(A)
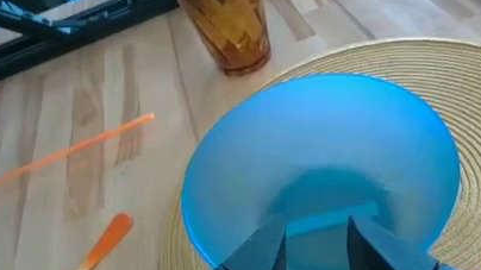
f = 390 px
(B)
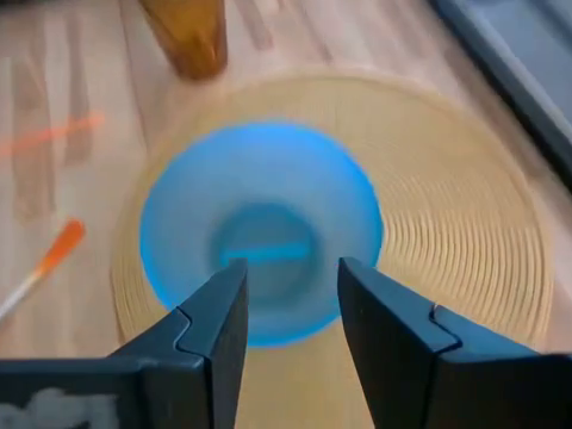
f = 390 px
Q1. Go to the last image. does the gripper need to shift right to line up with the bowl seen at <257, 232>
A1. No

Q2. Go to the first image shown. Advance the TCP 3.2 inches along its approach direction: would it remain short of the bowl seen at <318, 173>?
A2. Yes

